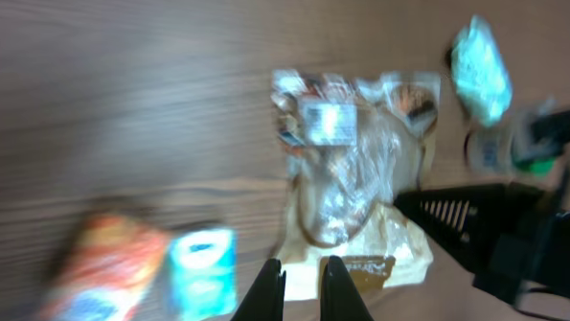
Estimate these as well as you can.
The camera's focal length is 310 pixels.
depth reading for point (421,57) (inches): 15.6
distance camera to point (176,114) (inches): 10.3
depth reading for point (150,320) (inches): 10.3
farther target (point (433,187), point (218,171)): point (433,187)
